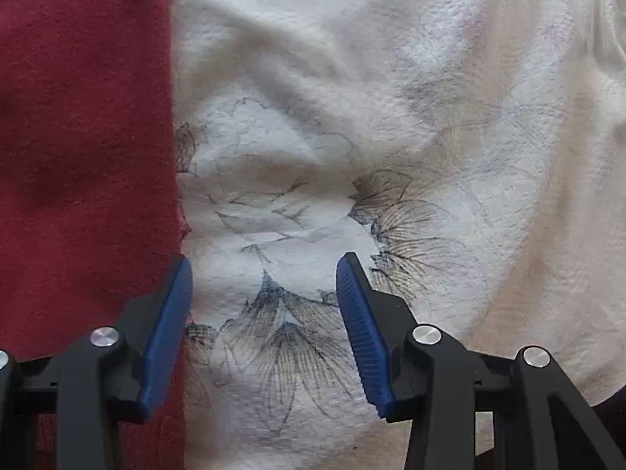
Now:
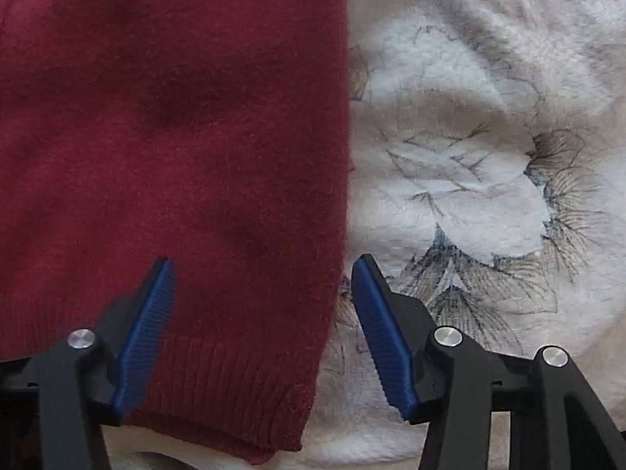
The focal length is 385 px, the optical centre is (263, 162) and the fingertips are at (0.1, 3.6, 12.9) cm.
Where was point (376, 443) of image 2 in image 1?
[257, 467]
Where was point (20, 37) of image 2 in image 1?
out of view
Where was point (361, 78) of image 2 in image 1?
[189, 152]
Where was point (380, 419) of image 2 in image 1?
[253, 445]
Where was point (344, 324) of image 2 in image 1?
[197, 363]
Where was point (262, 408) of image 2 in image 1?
[147, 441]
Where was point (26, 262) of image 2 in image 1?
out of view
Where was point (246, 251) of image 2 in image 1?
[109, 308]
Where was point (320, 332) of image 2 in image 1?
[177, 371]
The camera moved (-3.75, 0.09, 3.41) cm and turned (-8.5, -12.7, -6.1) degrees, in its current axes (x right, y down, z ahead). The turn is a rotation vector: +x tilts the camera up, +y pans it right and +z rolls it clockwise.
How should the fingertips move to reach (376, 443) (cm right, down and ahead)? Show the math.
Match in image 1: (257, 467)
Lens distortion: too large to triangulate
Depth ≈ 14.4 cm
Right of the camera ≈ 5.5 cm
Down from the camera ≈ 13.6 cm
From the fingertips = (right, down, depth) - fingertips = (5.5, 13.6, 14.4) - (0.1, 3.6, 12.9) = (5.4, 10.0, 1.5) cm
Would the fingertips close on that exact spot? no
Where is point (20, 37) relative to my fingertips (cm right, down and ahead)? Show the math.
Match in image 1: out of view, so can't triangulate
Depth ≈ 22.6 cm
Right of the camera ≈ -17.5 cm
Down from the camera ≈ -9.0 cm
From the fingertips = (right, down, depth) - fingertips = (-17.5, -9.0, 22.6) - (0.1, 3.6, 12.9) = (-17.6, -12.6, 9.7) cm
Would the fingertips close on that exact spot? no
